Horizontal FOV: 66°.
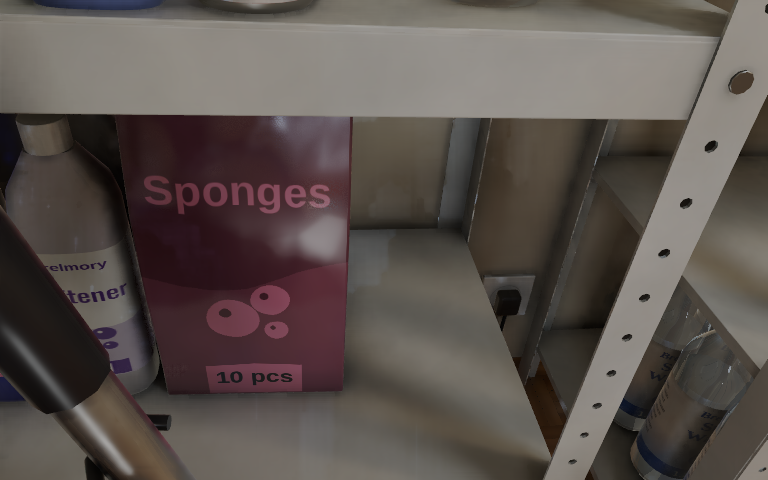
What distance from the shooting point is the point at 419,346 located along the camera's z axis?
0.65 metres

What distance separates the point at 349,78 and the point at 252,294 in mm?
287

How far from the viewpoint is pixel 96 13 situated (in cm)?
23.8

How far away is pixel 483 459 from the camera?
1.776 ft

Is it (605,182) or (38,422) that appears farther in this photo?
(605,182)

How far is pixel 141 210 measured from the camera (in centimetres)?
45.1

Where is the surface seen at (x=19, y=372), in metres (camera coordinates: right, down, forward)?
(-0.159, 0.058, 0.257)

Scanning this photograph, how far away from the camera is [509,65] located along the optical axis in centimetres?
26.8

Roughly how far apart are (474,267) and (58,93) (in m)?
0.59

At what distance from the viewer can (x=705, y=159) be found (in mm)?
310

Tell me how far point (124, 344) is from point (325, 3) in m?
0.39

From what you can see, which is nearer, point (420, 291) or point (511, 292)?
point (420, 291)

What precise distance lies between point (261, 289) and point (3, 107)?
0.28m

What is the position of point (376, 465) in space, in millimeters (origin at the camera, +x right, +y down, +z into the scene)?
(-7, 202, 529)

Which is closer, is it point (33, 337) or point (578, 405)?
point (33, 337)

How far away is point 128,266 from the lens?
1.626 ft

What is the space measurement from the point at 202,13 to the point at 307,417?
0.41m

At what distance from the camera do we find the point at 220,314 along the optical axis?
51.8cm

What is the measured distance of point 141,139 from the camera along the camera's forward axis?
1.402 feet

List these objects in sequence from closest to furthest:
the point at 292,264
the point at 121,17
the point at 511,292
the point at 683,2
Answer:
the point at 121,17 → the point at 683,2 → the point at 292,264 → the point at 511,292

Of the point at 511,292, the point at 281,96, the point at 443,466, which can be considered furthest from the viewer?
the point at 511,292

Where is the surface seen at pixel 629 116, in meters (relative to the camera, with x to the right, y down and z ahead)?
(0.121, -0.061, 0.292)

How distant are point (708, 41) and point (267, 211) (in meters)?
0.31
